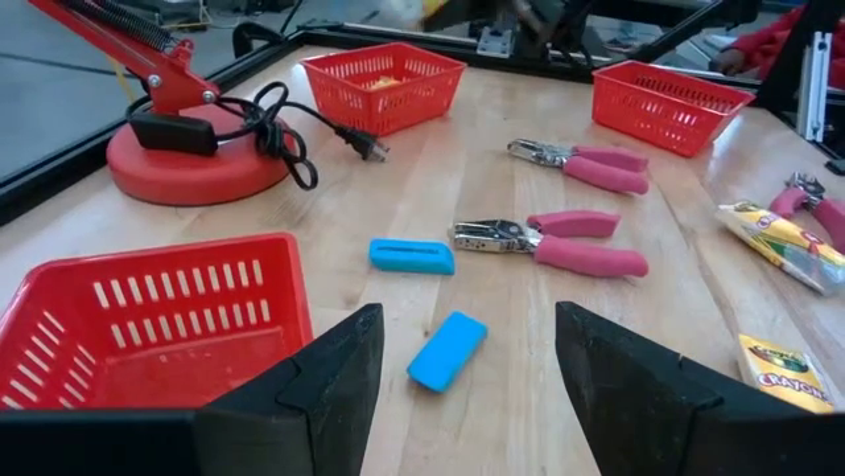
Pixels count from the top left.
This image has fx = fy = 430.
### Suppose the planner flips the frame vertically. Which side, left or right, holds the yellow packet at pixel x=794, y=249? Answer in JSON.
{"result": "right"}

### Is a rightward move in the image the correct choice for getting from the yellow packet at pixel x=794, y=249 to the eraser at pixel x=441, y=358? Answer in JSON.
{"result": "no"}

